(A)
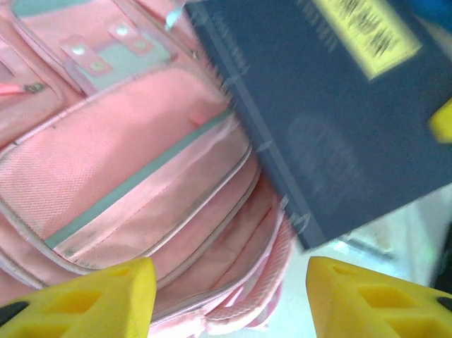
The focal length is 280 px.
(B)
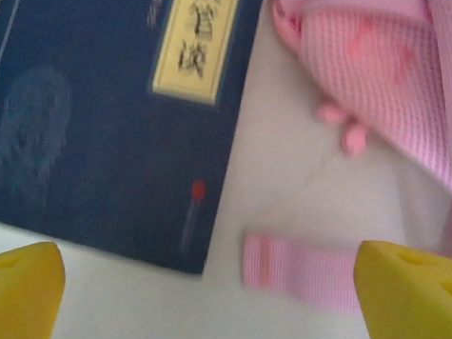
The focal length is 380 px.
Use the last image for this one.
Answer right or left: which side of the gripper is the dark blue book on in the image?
Left.

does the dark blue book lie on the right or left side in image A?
Right.

